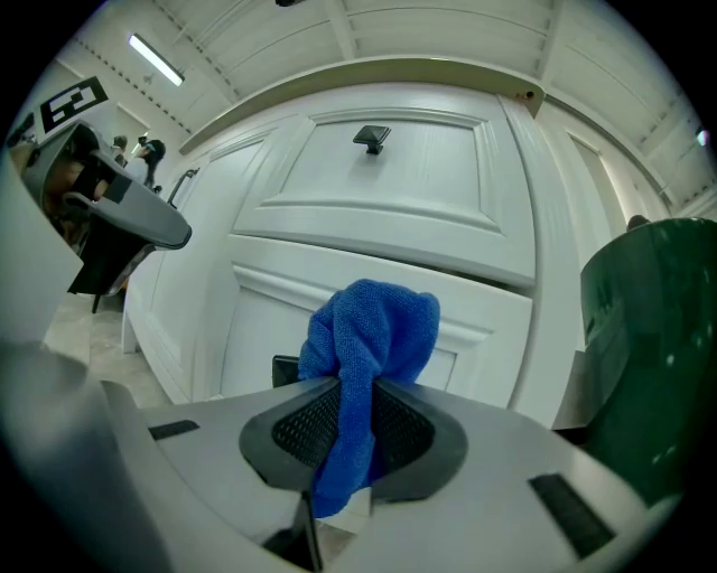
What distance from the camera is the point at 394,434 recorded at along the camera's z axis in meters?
0.074

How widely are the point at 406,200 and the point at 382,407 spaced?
14.8 centimetres

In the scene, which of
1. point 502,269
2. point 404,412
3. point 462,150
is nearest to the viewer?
point 404,412

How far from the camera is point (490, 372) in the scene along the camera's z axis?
89 millimetres

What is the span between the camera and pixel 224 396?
0.135m

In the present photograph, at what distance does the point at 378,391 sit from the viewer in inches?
3.65

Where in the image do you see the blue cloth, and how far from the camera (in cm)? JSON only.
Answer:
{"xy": [371, 348], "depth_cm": 9.9}

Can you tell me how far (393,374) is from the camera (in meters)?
0.104

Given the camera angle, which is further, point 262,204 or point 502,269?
point 262,204

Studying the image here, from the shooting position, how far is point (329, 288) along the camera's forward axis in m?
0.122

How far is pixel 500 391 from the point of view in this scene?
0.278 feet

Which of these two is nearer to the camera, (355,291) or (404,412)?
(404,412)

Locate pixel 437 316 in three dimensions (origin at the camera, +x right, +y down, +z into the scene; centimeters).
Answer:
(5.0, 1.4, 10.0)

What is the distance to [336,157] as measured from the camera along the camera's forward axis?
0.151 metres

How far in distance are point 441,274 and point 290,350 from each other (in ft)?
0.415

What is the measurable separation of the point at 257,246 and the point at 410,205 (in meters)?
0.141

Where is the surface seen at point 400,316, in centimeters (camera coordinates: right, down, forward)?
(2.6, 1.4, 10.0)

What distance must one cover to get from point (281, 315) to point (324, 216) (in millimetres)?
90
